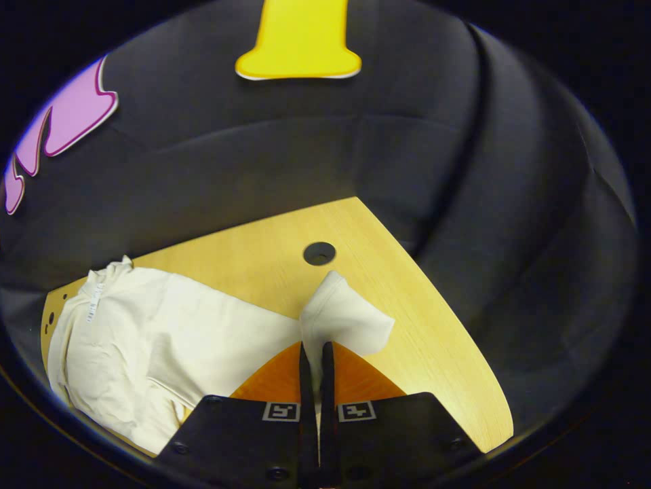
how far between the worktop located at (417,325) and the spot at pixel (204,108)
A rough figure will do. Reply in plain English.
approx 438 mm
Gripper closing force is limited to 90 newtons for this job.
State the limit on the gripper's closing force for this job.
The gripper's closing force is limited to 90 newtons.
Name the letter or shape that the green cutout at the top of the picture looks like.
The cutout at the top is yellow, not green.
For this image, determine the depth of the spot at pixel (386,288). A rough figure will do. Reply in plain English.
It's roughly 322 mm from the lens.
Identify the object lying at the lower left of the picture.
It is a crumpled cream-coloured piece of fabric, which looks like a garment.
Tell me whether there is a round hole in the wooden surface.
Yes, there is.
